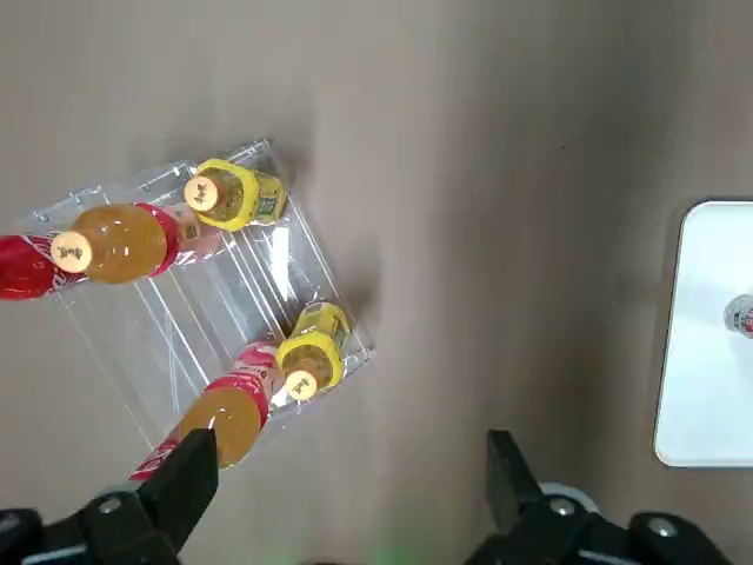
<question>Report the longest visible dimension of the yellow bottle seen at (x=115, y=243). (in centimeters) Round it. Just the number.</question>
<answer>9</answer>
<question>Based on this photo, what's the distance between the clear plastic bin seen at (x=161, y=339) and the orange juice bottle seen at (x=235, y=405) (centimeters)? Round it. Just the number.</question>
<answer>29</answer>
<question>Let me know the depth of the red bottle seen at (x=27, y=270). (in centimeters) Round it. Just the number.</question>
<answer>33</answer>
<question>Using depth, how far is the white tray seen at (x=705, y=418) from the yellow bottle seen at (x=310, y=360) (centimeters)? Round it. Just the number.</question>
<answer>59</answer>
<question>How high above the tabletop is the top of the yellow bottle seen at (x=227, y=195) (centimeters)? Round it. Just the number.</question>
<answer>22</answer>
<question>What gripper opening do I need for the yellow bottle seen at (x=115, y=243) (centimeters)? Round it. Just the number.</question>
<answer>6</answer>
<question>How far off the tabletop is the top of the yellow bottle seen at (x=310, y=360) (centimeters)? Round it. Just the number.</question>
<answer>22</answer>
